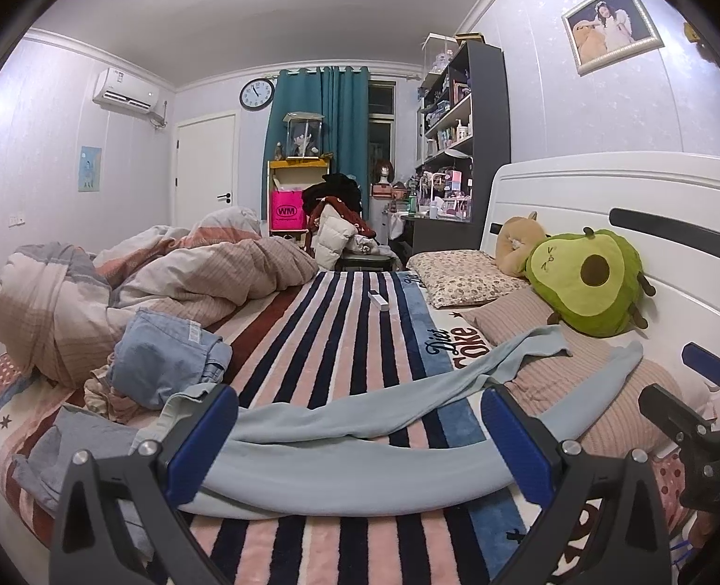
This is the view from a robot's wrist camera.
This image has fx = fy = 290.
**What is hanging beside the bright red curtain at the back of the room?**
The curtain is teal rather than red, and a round clock hangs beside it.

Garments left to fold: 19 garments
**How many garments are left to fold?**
There are 19 garments left to fold.

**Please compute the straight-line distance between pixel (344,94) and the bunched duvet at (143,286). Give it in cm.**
287.9

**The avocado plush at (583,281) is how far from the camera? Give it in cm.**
56.0

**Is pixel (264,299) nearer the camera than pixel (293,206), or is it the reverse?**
pixel (264,299)

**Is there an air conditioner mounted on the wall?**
Yes, a white air conditioner is mounted high on the left wall.

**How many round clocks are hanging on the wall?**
There is one round clock on the wall.

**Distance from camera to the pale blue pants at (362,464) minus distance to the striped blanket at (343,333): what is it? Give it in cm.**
-44.0

